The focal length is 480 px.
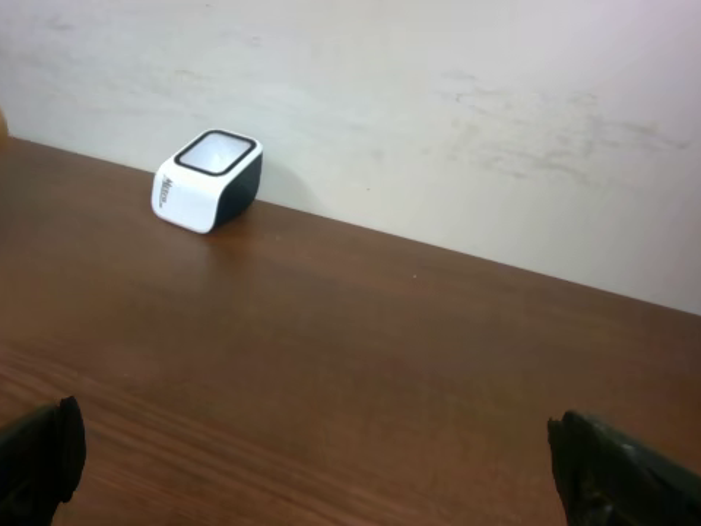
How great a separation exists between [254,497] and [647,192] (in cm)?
53.7

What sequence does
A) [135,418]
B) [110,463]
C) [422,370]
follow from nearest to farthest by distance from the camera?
[110,463] → [135,418] → [422,370]

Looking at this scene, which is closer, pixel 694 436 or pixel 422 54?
pixel 694 436

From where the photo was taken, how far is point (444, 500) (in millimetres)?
299

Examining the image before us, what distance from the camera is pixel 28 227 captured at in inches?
18.53

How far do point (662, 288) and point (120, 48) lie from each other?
0.76 metres

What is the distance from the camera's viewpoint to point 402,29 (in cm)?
53.7

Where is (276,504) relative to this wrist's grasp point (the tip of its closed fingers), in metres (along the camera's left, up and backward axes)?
(0.034, -0.104, -0.174)

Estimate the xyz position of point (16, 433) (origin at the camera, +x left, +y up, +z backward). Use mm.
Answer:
(56, -28, -74)

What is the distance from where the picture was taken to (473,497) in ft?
1.00

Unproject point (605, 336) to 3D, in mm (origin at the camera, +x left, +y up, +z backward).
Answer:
(-267, -78, -524)

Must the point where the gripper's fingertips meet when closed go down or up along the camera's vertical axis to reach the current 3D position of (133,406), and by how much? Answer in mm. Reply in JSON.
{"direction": "down", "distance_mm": 62}

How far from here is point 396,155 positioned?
0.60 meters

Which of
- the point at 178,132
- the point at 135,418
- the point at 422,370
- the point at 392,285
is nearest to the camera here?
the point at 135,418

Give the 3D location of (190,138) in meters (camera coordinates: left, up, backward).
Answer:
(0.223, 0.174, -0.640)

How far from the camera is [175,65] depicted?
599 mm

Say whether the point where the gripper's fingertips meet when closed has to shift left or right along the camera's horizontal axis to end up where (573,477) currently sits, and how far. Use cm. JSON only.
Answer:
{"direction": "right", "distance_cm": 5.0}

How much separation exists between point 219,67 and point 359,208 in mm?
256

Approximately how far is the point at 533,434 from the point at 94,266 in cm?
40.8

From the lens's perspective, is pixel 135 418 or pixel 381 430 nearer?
pixel 135 418

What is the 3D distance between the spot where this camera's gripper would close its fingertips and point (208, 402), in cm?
25.2

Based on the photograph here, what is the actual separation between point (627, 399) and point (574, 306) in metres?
0.15

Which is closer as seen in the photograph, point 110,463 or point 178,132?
point 110,463

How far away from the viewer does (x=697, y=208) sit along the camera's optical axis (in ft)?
1.86

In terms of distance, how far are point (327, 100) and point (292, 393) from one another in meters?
0.38

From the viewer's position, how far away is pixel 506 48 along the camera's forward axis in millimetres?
528

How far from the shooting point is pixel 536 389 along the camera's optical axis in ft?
1.37
